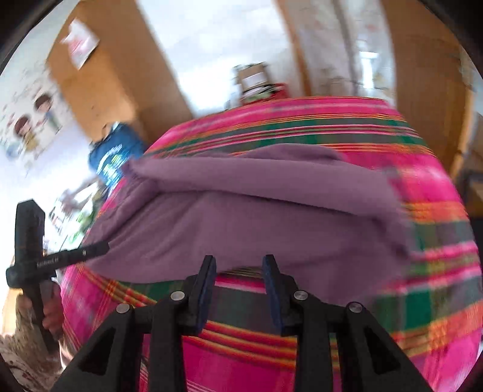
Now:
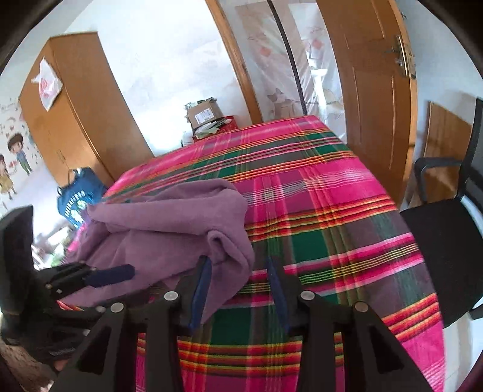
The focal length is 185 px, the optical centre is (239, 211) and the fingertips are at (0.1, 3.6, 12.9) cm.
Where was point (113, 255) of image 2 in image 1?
[174, 221]
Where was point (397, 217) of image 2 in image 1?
[469, 227]
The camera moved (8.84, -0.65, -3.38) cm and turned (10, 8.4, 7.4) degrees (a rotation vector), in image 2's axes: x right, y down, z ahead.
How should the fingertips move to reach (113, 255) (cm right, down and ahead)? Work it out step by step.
In image 1: (174, 221)
Lens distortion: too large to triangulate
Depth by eye ≈ 26.0 cm
Right of the camera ≈ -22.0 cm
Down from the camera ≈ 7.6 cm
Offset = (right, down, depth) - fingertips = (-22.0, 7.6, 26.0) - (0.1, 3.6, 12.9) = (-22.1, 4.0, 13.1) cm
Between the fingers? no
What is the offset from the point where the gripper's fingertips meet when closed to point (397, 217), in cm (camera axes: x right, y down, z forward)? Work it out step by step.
In image 1: (469, 227)
Lens distortion: too large to triangulate
Depth by eye ≈ 15.8 cm
Right of the camera ≈ 18.5 cm
Down from the camera ≈ 0.7 cm
Offset = (right, down, depth) - fingertips = (18.5, 0.7, 15.8) - (0.1, 3.6, 12.9) = (18.4, -2.9, 2.9) cm
Between the fingers? no
